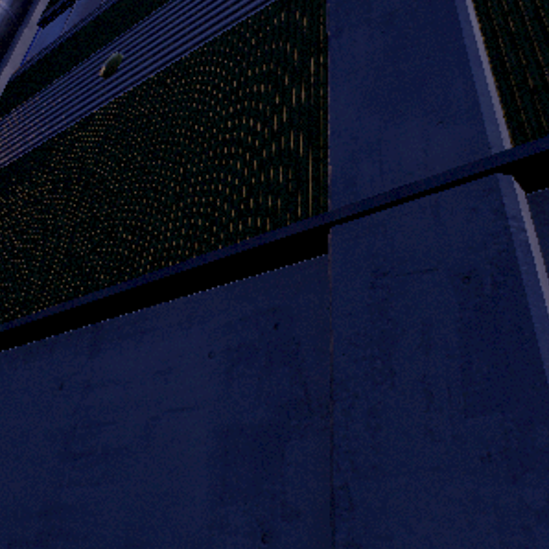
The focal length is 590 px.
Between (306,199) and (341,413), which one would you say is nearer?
(341,413)

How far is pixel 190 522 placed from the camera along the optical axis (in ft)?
11.0

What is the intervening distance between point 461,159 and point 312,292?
3.64 ft

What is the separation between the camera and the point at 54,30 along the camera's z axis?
33.7 feet

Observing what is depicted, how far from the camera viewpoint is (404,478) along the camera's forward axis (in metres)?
2.57

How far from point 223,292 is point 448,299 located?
163cm

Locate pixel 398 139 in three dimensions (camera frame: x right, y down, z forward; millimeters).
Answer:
(689, -779, 3329)

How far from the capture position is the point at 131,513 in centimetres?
364

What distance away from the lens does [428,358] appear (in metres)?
2.71

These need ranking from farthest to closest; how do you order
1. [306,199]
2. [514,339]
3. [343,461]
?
[306,199]
[343,461]
[514,339]

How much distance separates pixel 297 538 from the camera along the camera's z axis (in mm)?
2978

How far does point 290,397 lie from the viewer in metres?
3.32

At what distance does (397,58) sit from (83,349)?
10.3ft

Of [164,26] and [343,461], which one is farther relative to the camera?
[164,26]

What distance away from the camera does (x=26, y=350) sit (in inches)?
203

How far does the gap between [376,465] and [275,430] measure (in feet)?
2.46

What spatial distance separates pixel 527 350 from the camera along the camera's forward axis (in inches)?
97.7

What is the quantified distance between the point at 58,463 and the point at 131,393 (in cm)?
73

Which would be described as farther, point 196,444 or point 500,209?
point 196,444

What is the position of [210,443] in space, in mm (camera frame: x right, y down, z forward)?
(-376, 892, 3504)

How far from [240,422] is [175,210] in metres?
1.93

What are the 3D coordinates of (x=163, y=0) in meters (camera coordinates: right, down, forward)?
(-1.47, -3.61, 7.15)

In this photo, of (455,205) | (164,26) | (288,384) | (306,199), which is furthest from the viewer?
(164,26)
